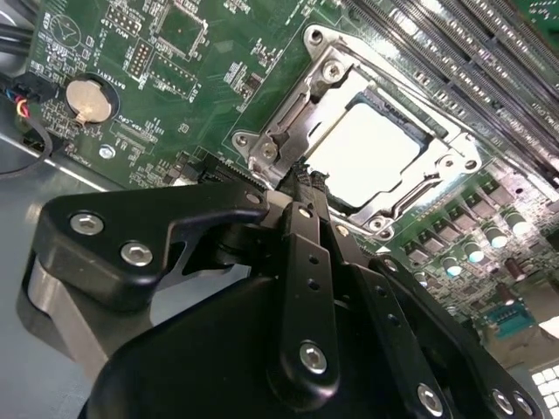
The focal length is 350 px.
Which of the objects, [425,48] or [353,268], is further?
[425,48]

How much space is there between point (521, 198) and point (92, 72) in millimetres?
213

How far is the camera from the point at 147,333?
6.1 cm

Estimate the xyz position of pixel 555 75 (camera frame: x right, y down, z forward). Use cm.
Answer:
(11.0, -5.3, 13.6)

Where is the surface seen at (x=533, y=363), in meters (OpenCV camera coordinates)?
(0.151, 0.092, 0.202)

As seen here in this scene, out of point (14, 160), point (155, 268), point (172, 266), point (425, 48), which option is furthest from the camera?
point (14, 160)

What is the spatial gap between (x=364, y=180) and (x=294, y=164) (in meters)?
0.034

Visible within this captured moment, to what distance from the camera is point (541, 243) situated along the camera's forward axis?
0.620ft

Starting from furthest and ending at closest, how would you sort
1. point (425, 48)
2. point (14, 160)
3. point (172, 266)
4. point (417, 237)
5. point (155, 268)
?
point (417, 237), point (14, 160), point (425, 48), point (172, 266), point (155, 268)

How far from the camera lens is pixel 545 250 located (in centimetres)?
19.2

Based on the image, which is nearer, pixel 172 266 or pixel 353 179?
pixel 172 266

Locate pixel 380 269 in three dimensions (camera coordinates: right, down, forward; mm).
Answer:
(34, 20, 114)

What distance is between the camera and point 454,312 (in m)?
0.227

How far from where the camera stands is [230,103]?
15.5 centimetres

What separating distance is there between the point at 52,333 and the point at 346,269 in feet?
0.249

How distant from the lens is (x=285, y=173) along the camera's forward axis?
0.543 ft

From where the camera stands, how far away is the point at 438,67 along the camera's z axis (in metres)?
0.138

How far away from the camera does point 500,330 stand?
0.223 m

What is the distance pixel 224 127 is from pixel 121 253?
10.4 cm

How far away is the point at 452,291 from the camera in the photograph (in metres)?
0.217

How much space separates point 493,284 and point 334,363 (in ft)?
0.628

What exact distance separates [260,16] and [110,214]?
0.325 ft

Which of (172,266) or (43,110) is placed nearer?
(172,266)
